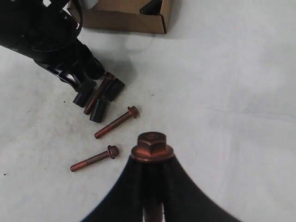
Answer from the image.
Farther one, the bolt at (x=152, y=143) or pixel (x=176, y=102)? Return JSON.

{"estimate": "pixel (x=176, y=102)"}

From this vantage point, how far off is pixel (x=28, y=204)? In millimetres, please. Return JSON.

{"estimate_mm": 329}

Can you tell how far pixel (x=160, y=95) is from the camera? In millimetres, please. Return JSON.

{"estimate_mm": 335}

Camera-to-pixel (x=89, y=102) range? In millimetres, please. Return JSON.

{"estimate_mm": 350}

